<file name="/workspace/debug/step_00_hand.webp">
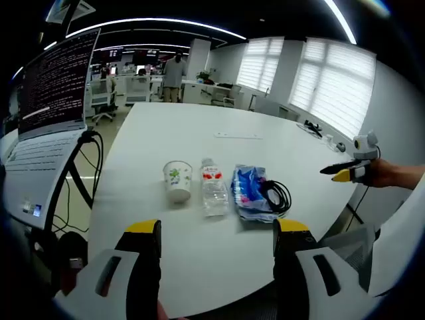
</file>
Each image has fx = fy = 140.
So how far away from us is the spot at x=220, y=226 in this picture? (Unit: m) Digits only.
0.282
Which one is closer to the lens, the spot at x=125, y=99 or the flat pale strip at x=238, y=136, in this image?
flat pale strip at x=238, y=136
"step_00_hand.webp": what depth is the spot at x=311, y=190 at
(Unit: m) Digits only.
0.461
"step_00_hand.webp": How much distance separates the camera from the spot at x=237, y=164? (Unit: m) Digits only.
0.453
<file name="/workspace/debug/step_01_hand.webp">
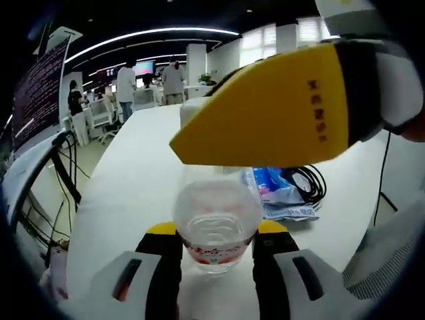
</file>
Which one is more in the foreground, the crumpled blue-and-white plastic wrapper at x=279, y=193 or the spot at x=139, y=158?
crumpled blue-and-white plastic wrapper at x=279, y=193
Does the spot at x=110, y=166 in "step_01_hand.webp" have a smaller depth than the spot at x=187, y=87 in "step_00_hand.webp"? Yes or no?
Yes
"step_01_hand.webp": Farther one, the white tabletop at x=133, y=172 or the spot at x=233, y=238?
white tabletop at x=133, y=172
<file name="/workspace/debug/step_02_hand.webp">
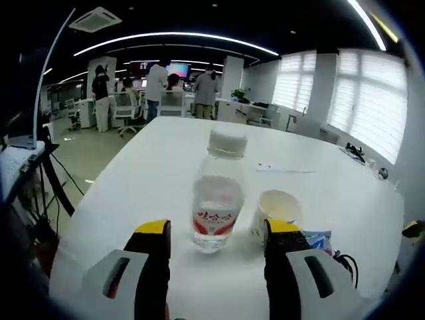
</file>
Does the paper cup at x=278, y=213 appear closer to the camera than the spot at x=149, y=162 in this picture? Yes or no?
Yes
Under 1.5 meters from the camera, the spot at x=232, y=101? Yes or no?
No
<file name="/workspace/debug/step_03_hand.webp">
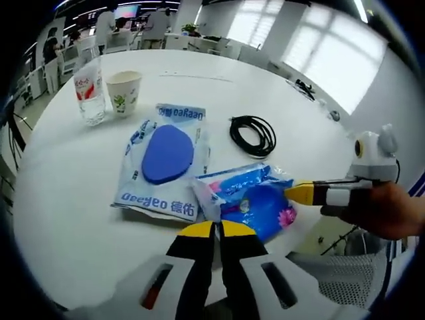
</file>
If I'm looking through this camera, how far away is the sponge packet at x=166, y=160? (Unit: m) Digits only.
0.196
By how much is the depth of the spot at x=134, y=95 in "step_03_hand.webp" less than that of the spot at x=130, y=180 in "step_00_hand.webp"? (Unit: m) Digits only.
0.109
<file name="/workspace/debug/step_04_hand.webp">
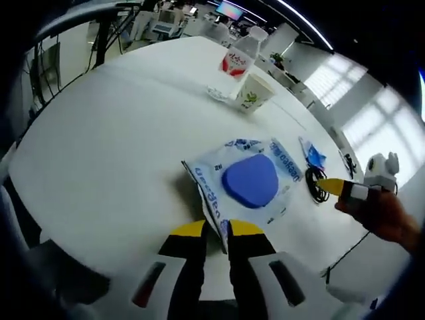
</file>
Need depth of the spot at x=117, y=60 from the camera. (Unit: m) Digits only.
0.210
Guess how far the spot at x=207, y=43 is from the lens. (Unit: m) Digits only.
0.617
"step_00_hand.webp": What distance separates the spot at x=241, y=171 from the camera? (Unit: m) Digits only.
0.413
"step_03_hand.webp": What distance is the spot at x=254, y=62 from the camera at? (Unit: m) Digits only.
1.561
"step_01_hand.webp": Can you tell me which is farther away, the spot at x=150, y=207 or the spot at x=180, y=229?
spot at x=150, y=207
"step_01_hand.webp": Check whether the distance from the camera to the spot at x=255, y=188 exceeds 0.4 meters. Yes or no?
No
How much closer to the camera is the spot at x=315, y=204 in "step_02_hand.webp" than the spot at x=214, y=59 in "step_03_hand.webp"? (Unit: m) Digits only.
0.468
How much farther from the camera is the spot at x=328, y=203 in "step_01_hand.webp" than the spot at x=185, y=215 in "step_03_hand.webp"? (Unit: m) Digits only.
0.061
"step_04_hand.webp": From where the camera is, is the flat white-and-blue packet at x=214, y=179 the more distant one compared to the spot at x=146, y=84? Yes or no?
No
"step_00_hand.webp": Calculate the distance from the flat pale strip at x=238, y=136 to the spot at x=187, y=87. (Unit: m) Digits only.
2.872
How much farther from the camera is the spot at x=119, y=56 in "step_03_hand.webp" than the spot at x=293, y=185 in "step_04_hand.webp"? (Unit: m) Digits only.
0.259
